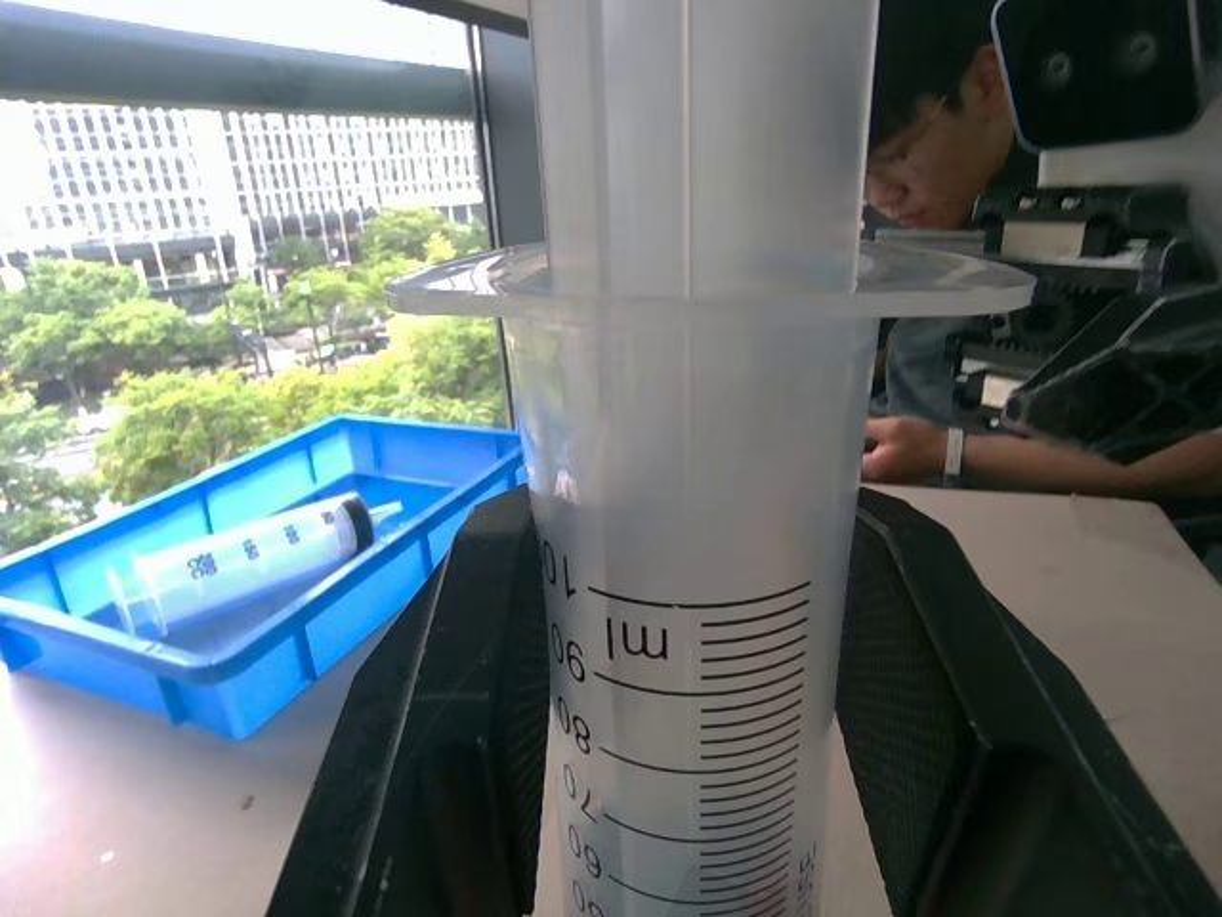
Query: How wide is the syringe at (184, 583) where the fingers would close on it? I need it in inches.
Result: Something like 1.7 inches.
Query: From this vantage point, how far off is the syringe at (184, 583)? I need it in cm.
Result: Somewhere near 41.9 centimetres.
